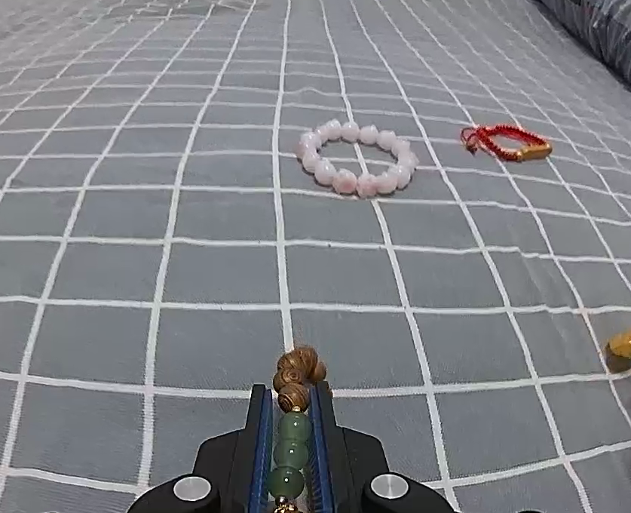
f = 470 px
- depth of the surface at (162, 397): 14.3 cm.
- distance from camera to the surface at (623, 147): 37.3 cm.
- depth reading for the surface at (534, 376): 17.0 cm.
